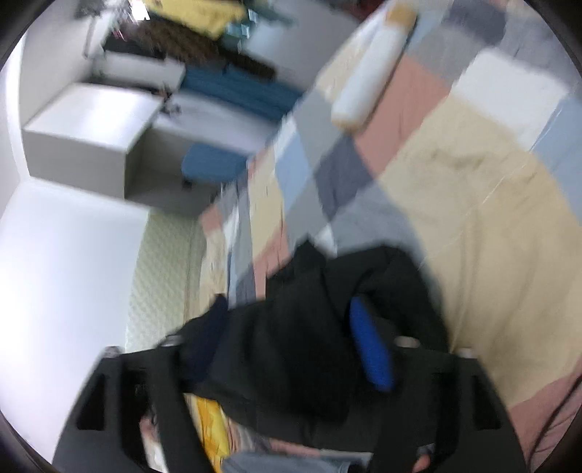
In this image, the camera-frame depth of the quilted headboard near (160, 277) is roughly 118.0 cm.
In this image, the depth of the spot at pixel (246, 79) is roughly 164.6 cm.
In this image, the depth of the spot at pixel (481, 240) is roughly 19.6 cm.
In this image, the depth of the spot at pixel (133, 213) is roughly 135.0 cm.
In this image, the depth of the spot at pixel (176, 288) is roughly 119.5 cm.
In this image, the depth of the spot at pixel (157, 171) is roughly 153.5 cm.
